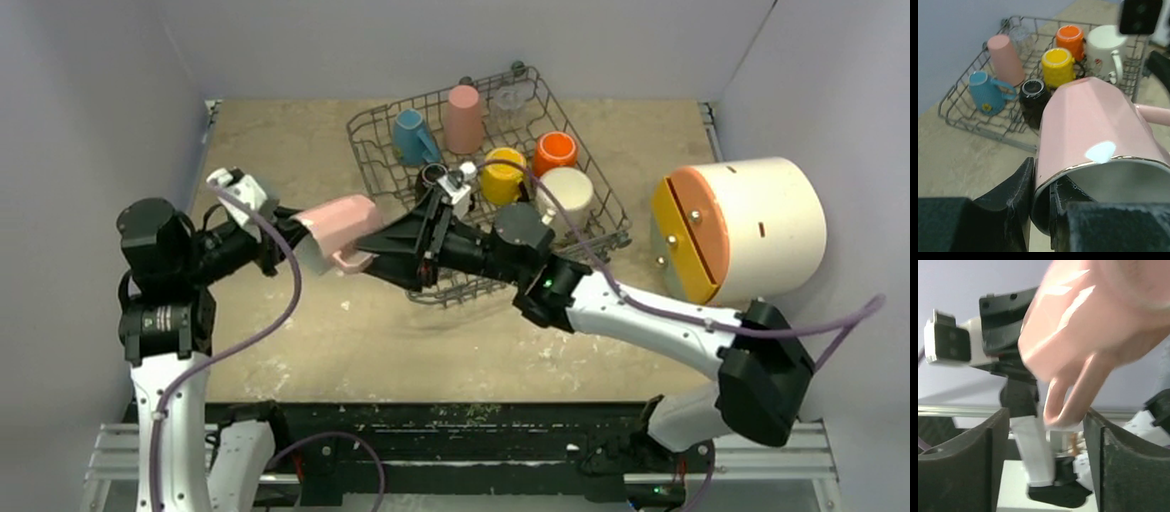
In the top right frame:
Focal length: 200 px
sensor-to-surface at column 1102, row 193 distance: 15.3 cm
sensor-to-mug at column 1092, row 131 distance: 10.4 cm
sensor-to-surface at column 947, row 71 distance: 63.8 cm
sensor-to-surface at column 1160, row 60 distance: 19.7 cm
